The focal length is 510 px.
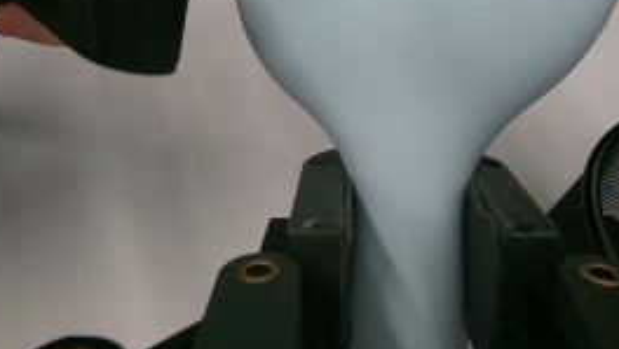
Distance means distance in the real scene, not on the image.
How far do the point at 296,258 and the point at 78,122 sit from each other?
0.27 meters

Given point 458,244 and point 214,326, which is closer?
point 214,326

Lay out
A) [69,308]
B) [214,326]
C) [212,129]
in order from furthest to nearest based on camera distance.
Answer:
1. [212,129]
2. [69,308]
3. [214,326]

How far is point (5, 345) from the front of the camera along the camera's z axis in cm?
25.1

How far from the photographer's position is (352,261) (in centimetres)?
9.1

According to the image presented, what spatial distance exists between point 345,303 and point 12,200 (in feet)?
0.86

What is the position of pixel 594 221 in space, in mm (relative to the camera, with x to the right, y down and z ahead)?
(95, 16, 164)

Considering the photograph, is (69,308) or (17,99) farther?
(17,99)

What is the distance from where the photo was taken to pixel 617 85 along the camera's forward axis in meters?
0.30

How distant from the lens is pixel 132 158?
0.29m

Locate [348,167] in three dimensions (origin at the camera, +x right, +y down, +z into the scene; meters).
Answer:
(0.007, -0.001, 0.093)

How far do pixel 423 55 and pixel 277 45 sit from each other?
23 millimetres

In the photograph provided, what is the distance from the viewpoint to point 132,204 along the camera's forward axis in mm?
280

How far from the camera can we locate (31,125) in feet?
0.99

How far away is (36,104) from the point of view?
309 millimetres

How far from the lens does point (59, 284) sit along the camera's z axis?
0.861 feet

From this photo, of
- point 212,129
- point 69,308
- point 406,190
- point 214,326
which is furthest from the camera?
point 212,129

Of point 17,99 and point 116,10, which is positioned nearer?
point 116,10

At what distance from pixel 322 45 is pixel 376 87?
0.01 meters

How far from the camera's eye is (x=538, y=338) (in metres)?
0.07

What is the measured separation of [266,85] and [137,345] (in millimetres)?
158

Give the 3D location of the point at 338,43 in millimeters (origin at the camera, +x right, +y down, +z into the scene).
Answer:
(5, -20, 77)
